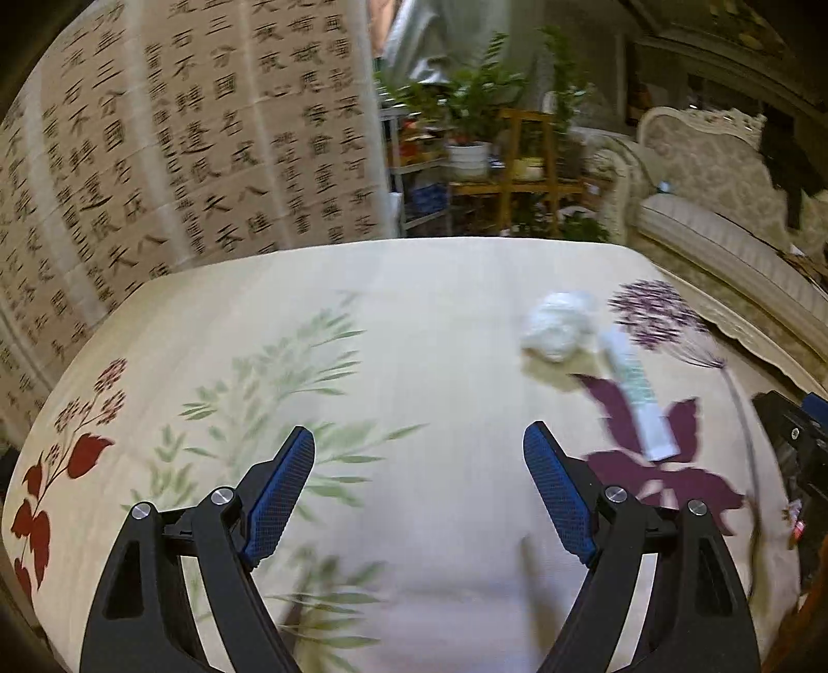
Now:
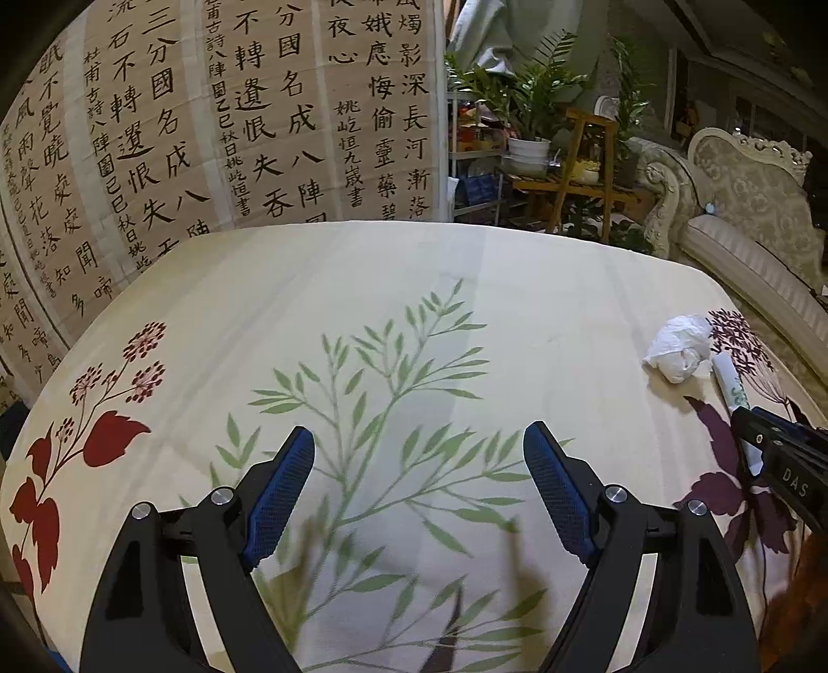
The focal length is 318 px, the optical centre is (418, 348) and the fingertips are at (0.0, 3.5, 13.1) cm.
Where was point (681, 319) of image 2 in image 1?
[557, 296]
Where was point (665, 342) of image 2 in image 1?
[535, 321]
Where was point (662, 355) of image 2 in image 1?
[531, 335]
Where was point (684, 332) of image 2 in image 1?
[552, 308]
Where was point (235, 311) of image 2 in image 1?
[175, 344]
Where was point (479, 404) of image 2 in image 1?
[345, 399]
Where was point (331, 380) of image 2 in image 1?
[235, 390]
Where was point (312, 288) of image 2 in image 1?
[232, 318]
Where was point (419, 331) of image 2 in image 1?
[305, 343]
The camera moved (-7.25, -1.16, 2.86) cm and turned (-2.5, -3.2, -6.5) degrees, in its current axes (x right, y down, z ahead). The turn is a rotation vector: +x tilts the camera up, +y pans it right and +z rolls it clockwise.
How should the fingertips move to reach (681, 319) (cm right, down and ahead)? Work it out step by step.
Same point in image 1: (557, 296)
Lens distortion: too large to triangulate
Estimated depth ≈ 15.7 cm
Right of the camera ≈ 17.6 cm
Down from the camera ≈ -1.9 cm
From the fingertips = (right, down, depth) − fingertips = (17.6, -1.9, 15.7) − (0.0, 3.5, 13.1) = (17.6, -5.4, 2.6) cm
Would closing now pinch that exact spot? no
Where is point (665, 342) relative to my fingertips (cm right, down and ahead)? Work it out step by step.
Same point in image 1: (535, 321)
Lens distortion: too large to triangulate
Estimated depth ≈ 15.9 cm
Right of the camera ≈ 15.9 cm
Down from the camera ≈ -0.4 cm
From the fingertips = (right, down, depth) − fingertips = (15.9, -0.4, 15.9) − (0.0, 3.5, 13.1) = (15.9, -3.9, 2.8) cm
Would closing now pinch that exact spot? no
